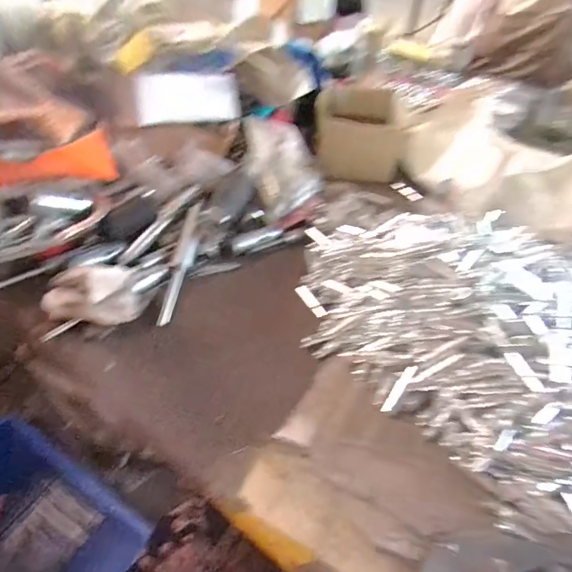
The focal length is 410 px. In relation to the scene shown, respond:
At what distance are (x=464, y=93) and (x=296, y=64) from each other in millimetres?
258

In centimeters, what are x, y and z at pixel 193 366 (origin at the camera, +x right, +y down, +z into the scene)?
(-9.3, 8.1, 41.0)

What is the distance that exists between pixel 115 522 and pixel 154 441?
12.98 inches

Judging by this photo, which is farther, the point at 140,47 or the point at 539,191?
the point at 539,191

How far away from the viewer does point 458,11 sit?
1250 mm

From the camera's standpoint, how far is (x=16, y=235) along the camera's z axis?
448mm

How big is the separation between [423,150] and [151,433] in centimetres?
56.6

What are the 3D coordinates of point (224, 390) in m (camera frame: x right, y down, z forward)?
(-0.060, 0.102, 0.396)

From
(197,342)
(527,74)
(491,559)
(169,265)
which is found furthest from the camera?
(527,74)

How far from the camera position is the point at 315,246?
545mm

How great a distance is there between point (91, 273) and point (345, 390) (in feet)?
0.907

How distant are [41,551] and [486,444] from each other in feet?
1.849

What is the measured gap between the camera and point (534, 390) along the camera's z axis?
34.6 cm

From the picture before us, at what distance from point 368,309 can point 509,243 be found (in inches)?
7.57

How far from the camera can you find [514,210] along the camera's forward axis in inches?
23.66

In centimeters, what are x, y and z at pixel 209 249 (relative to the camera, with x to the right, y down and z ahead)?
(-9.7, -4.7, 51.8)

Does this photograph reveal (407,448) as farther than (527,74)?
No

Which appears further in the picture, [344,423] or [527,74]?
[527,74]

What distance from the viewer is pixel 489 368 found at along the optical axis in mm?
371

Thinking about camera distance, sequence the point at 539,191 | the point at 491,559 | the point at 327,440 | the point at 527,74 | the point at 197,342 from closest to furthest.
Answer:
the point at 491,559 < the point at 327,440 < the point at 197,342 < the point at 539,191 < the point at 527,74

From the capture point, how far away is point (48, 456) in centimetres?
57.0

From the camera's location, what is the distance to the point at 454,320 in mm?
393

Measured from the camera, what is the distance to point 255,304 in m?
0.479
